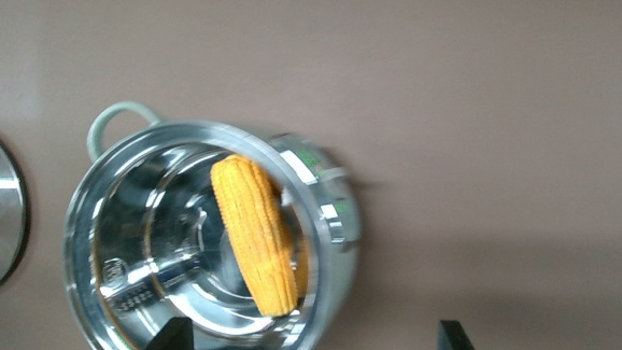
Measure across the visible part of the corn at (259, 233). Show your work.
Real size ≈ 5.2 cm
Edge pixels: (231, 243), (286, 225)
Size in the image = √((286 − 231)² + (243 − 225)²) = 58 px
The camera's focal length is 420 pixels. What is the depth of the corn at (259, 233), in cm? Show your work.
Distance from the camera = focal length × real size ÷ size in the image = 420 × 5.2 ÷ 58 = 37.7 cm
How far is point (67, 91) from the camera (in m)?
0.51
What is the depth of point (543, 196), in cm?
42.1
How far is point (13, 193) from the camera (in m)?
0.51
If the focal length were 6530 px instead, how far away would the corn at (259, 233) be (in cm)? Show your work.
Distance from the camera = focal length × real size ÷ size in the image = 6530 × 5.2 ÷ 58 = 585.4 cm
